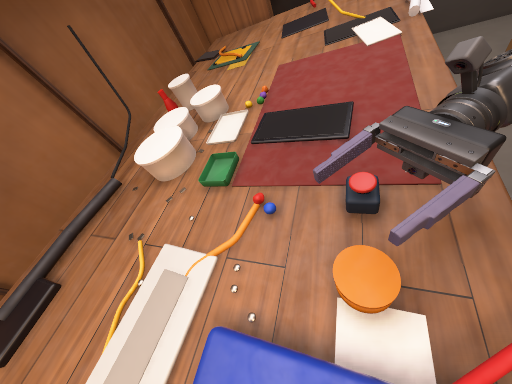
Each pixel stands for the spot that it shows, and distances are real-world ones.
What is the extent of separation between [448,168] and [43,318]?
0.94 metres

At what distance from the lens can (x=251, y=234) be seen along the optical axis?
1.608ft

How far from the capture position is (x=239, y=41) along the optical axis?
145.7cm

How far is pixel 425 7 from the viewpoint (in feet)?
2.68

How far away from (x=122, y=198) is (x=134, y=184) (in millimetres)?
68

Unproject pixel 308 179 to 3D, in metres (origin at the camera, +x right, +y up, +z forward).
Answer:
(0.132, 0.031, 0.519)

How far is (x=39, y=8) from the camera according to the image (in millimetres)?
817

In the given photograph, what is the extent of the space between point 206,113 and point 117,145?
54.3 cm

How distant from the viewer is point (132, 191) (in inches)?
31.07

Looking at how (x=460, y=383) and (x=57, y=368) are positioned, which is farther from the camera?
(x=57, y=368)

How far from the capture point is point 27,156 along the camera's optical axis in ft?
2.58

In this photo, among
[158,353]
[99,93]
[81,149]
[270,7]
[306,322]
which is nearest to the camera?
[306,322]

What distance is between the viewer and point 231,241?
0.48 metres

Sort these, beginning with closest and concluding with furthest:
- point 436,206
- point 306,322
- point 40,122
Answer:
point 436,206 → point 306,322 → point 40,122

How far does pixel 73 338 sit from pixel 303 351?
54.7 centimetres

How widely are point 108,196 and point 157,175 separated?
247 millimetres

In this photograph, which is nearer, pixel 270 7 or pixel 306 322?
pixel 306 322

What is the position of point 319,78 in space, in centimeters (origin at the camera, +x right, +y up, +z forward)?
(24.0, 43.0, 78.2)

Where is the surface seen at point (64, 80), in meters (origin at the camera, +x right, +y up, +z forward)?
(-0.823, 0.479, 0.888)

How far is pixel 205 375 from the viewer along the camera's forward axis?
30.9 cm

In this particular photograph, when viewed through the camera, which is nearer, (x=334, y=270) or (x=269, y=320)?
(x=334, y=270)

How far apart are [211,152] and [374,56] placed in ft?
2.23

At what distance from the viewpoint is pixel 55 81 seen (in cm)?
86.1
